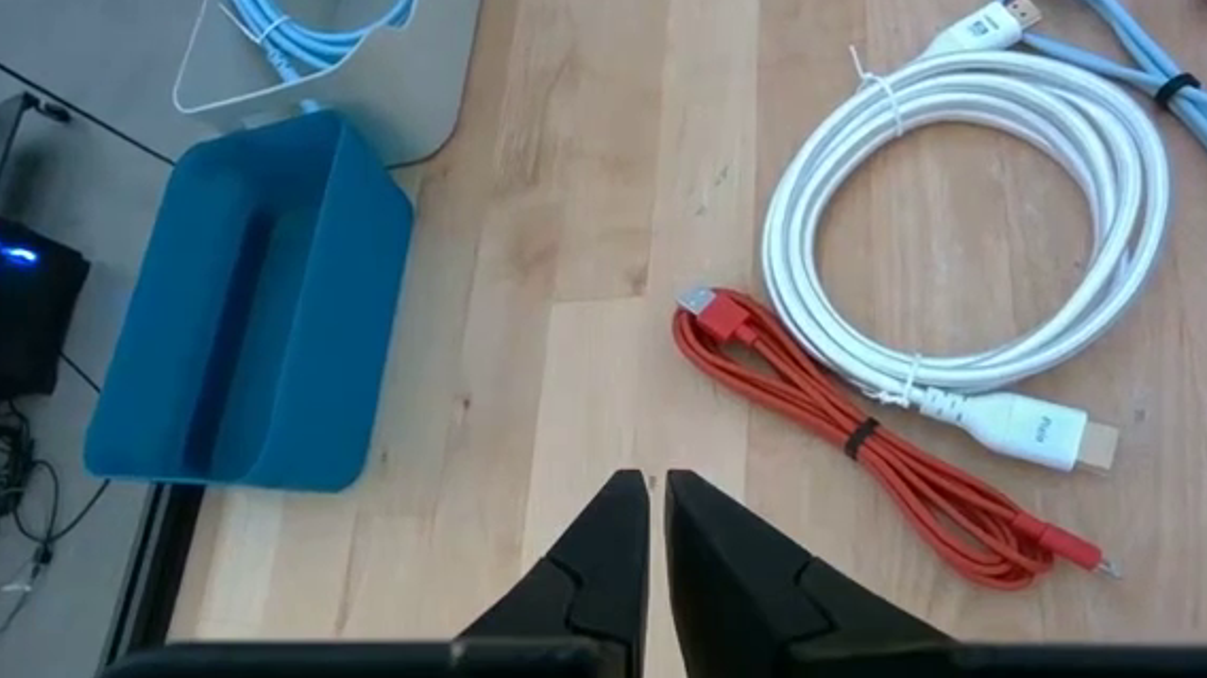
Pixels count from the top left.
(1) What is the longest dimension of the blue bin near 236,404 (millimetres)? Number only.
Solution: 197
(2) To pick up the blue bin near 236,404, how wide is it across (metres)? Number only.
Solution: 0.135
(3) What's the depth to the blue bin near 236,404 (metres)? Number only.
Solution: 0.389
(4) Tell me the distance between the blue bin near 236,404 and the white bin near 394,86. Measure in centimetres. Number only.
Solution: 19.7
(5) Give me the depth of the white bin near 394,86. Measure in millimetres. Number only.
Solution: 349
